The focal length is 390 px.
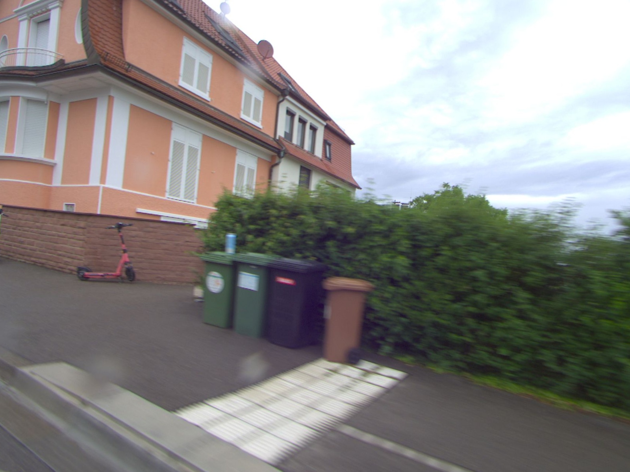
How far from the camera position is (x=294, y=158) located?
20.0 m

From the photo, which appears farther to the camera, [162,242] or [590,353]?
[162,242]

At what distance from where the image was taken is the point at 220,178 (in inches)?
646

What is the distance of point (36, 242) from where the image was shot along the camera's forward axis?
9.93 m

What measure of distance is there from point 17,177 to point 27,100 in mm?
2536

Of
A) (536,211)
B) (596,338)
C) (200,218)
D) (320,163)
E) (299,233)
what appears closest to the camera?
(596,338)

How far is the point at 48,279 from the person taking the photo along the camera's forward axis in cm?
818

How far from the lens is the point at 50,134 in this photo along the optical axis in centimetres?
1337

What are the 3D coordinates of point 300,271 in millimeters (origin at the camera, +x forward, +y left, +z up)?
(4657, 171, -411)

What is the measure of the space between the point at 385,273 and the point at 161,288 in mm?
5260

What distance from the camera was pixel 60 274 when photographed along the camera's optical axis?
8.90 metres

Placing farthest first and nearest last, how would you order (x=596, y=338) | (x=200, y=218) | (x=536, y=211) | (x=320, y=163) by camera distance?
(x=320, y=163)
(x=200, y=218)
(x=536, y=211)
(x=596, y=338)

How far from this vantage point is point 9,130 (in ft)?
44.4

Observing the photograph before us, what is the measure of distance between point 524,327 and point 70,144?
46.3 feet

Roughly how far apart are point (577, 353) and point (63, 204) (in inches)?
565

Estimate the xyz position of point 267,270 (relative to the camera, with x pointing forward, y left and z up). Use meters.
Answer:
(5.02, 0.61, -0.42)

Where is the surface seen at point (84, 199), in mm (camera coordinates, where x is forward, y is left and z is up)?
(12411, 7139, 1086)

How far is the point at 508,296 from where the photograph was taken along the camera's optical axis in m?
4.71

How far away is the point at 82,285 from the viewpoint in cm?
775

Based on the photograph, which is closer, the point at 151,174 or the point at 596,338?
the point at 596,338

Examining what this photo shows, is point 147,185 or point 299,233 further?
point 147,185

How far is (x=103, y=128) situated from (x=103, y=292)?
7071 millimetres

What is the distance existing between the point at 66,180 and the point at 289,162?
965 cm
